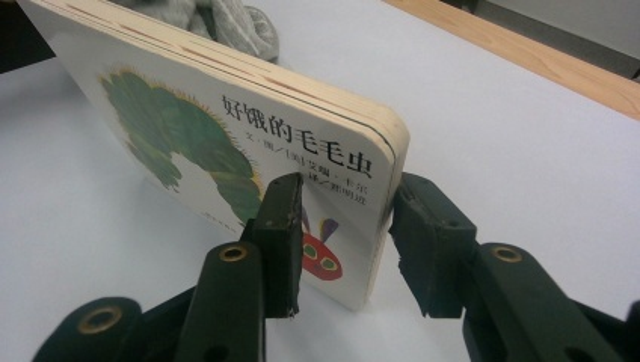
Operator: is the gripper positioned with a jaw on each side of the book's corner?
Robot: yes, there's one jaw on either side of it.
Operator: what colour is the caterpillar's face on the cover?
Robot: red
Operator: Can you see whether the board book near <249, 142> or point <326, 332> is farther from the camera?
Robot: Point <326, 332>
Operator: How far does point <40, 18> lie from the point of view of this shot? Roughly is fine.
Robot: Around 0.13m
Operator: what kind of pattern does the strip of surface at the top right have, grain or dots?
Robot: grain
